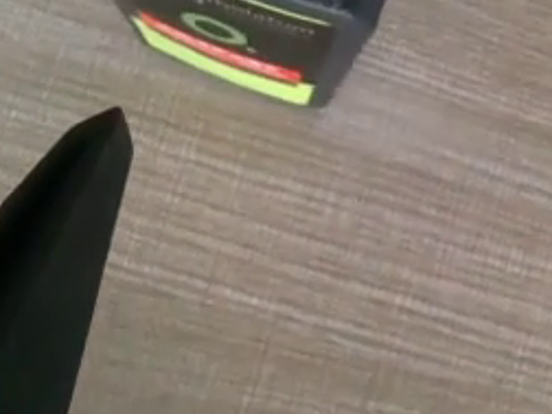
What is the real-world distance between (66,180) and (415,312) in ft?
0.466

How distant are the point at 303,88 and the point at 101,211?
96 mm

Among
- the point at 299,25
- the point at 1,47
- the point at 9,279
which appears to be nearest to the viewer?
the point at 9,279

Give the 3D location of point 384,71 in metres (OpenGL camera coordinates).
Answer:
(0.034, 0.043, -0.222)

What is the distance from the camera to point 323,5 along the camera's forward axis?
12.6cm

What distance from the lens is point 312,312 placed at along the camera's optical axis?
221 millimetres

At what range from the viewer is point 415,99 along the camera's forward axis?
0.222 meters

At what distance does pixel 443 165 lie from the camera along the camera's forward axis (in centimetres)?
22.2

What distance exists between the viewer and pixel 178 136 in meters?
0.221

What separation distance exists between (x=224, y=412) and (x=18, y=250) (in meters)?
0.142

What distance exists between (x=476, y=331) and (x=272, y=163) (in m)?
0.083

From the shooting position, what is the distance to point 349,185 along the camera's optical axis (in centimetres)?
22.1

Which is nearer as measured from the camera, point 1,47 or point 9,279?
point 9,279

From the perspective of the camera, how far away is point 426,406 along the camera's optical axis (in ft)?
0.725

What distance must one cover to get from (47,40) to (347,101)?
93 mm

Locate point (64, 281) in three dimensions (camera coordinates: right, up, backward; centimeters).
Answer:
(-2.7, -0.9, -9.7)

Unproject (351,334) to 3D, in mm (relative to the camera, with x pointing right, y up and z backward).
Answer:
(24, -39, -221)

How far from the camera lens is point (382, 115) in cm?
22.2

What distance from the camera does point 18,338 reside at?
82mm

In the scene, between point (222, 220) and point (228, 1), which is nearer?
point (228, 1)

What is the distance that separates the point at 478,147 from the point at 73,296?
0.155 metres

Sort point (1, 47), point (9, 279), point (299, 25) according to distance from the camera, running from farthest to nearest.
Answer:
point (1, 47)
point (299, 25)
point (9, 279)

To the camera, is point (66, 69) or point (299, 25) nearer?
point (299, 25)
